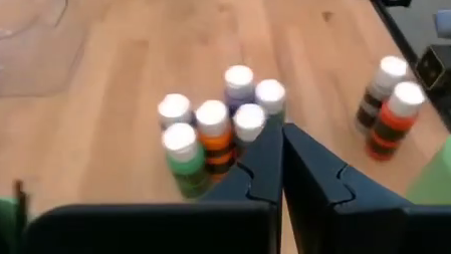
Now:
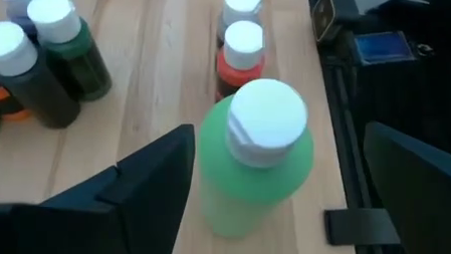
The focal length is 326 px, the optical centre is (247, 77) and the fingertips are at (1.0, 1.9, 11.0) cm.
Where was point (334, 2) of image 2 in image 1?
[440, 58]
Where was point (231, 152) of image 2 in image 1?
out of view
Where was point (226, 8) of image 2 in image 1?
[382, 74]
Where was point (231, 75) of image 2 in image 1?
[398, 122]
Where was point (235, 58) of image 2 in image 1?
[404, 109]
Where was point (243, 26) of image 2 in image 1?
[406, 86]
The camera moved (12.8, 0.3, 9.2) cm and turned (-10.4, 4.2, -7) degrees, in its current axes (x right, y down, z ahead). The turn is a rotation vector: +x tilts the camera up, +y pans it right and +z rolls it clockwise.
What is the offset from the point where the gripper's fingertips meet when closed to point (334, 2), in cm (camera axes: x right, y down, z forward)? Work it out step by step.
Same point in image 1: (440, 58)
Lens distortion: small
Corrected for the turn = (440, 58) rotated by (10.4, -4.2, 7) degrees = (417, 22)
Disparity in x = 417 − 334 = 83 px
Pixels from centre = 417 − 247 = 170 px
Depth = (focal length × move right − pixels from centre × move ahead) ÷ disparity = (326 × 12.8 − 170 × 9.2) ÷ 83 = (4172.8 − 1564) ÷ 83 = 2608.8 ÷ 83 = 31.4 cm
Right of the camera = (x − centre x) × depth ÷ focal length = (334 − 247) × 31.4 ÷ 326 = 8.4 cm
Down from the camera = (y − centre y) × depth ÷ focal length = (2 − 77) × 31.4 ÷ 326 = -7.2 cm
Offset = (right, down, depth) − fingertips = (8.4, -7.2, 31.4) − (1.0, 1.9, 11.0) = (7.4, -9.1, 20.4) cm
Between the fingers? no
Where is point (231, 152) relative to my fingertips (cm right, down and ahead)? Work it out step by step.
Same point in image 1: out of view, so can't triangulate
Estimated depth ≈ 12.3 cm
Right of the camera = (x − centre x) × depth ÷ focal length = (231 − 247) × 12.3 ÷ 326 = -0.6 cm
Down from the camera = (y − centre y) × depth ÷ focal length = (152 − 77) × 12.3 ÷ 326 = 2.8 cm
Offset = (right, down, depth) − fingertips = (-0.6, 2.8, 12.3) − (1.0, 1.9, 11.0) = (-1.6, 0.9, 1.3) cm
Between the fingers? maybe
